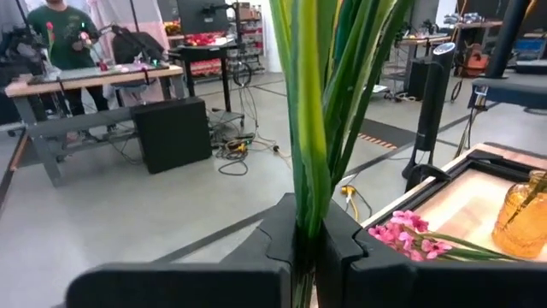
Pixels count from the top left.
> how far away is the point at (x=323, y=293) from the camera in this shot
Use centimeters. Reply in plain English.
7.6 centimetres from the camera.
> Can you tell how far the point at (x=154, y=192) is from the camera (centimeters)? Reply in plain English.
The point at (x=154, y=192) sits about 222.1 centimetres away.
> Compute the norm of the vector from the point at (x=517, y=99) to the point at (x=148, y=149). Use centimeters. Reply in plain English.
About 240.2 centimetres, straight-line.
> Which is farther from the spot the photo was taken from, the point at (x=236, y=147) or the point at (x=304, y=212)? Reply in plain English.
My answer is the point at (x=236, y=147).
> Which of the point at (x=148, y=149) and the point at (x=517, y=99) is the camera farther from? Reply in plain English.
The point at (x=148, y=149) is farther.
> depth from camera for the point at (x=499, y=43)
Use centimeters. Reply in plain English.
Approximately 86.8 centimetres.
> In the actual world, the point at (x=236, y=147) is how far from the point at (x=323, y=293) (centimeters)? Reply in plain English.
~285.6 centimetres
